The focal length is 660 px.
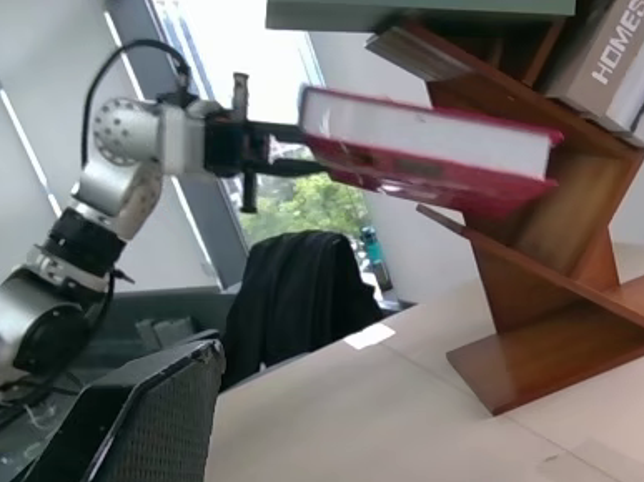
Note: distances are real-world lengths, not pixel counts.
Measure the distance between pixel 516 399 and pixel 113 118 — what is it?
0.410 m

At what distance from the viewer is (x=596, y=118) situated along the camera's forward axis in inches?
20.67

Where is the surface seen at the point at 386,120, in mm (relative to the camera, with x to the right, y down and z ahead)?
(44, -80, 447)

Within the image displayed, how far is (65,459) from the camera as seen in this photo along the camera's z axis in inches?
2.63

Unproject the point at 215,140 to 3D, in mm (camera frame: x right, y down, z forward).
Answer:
(-87, -84, 576)

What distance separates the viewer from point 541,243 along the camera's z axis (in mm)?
631

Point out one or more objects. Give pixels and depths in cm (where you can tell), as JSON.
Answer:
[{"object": "pink book", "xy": [433, 143], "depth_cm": 44.1}, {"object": "wooden bookshelf", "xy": [583, 293]}]

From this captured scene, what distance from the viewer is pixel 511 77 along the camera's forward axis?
1.879 feet

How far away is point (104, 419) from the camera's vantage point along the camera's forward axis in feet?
0.236

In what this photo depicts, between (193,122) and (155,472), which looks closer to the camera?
(155,472)

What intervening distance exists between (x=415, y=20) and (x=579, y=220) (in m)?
0.233

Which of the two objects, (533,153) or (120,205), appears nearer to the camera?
(533,153)

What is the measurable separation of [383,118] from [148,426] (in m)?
0.390

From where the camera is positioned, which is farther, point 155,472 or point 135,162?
point 135,162

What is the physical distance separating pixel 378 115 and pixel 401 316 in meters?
0.503

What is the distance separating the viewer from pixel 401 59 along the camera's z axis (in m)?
0.621

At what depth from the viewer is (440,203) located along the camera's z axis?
0.586 metres

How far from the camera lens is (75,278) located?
1.901 feet
